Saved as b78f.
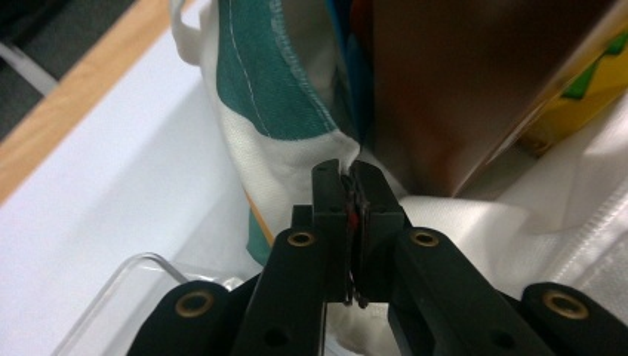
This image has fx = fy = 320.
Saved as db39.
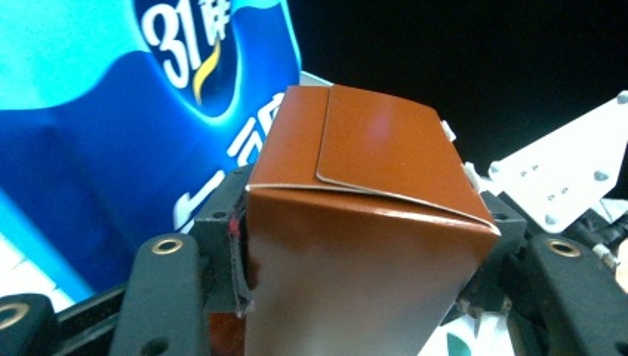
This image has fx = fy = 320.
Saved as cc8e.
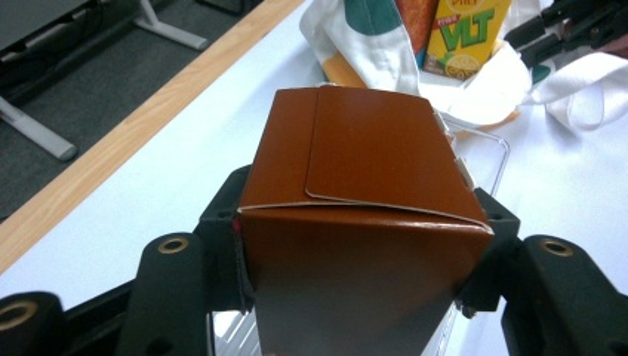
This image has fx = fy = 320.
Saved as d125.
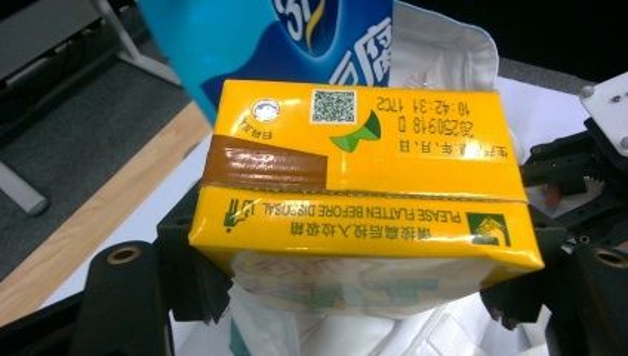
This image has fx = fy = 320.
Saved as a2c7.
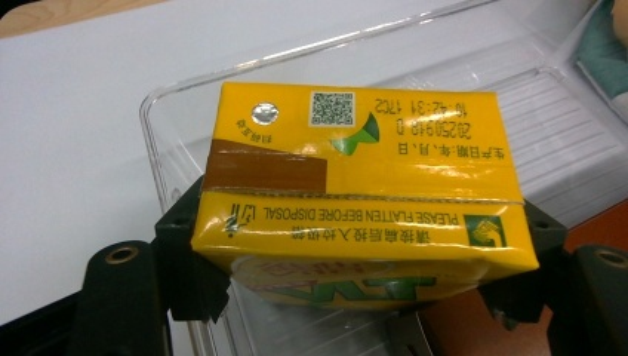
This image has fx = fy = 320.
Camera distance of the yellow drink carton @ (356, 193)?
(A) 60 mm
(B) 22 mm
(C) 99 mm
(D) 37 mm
(A)
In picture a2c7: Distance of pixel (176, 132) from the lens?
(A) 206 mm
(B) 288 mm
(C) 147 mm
(A)
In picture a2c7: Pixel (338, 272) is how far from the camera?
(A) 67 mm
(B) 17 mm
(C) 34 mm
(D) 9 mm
(A)
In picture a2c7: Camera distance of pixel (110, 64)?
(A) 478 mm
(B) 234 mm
(B)
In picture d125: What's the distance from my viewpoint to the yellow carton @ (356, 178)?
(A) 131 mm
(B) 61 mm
(B)
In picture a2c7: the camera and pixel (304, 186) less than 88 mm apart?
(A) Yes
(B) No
(A)
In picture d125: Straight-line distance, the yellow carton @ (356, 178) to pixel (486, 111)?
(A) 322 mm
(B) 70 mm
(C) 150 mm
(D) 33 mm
(D)
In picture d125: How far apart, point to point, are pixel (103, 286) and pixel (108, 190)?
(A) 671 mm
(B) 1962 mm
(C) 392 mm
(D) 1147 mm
(C)
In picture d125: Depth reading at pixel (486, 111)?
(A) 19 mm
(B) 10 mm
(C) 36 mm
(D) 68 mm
(D)
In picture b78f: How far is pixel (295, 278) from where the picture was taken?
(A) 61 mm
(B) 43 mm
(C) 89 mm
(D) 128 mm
(A)
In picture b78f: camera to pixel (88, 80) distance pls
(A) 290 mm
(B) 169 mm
(A)
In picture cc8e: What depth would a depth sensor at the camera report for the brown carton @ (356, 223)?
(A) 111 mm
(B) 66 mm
(B)
